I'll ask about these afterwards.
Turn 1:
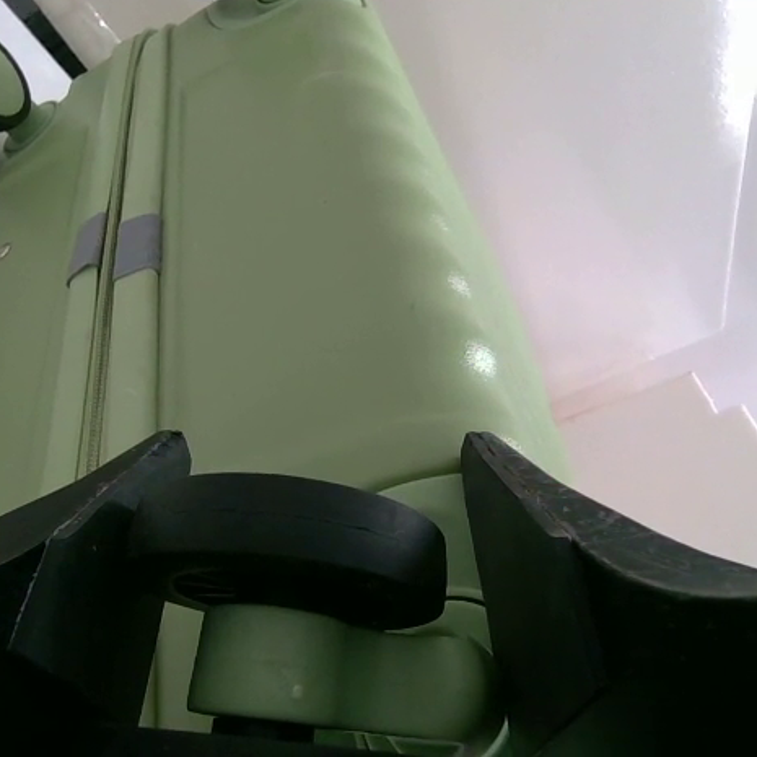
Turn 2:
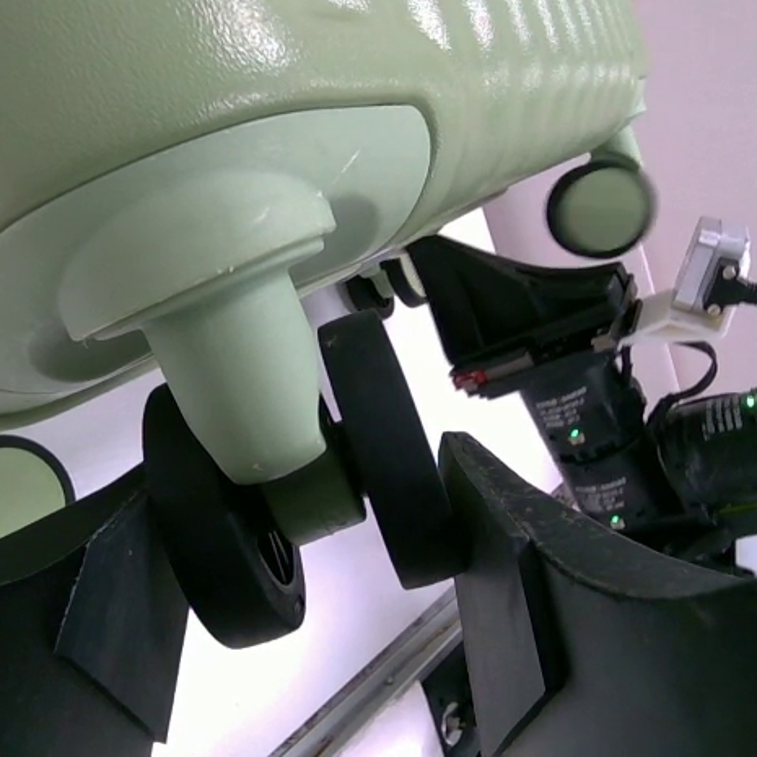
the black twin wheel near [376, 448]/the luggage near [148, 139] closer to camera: luggage
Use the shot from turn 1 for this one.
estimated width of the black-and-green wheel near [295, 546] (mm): 20
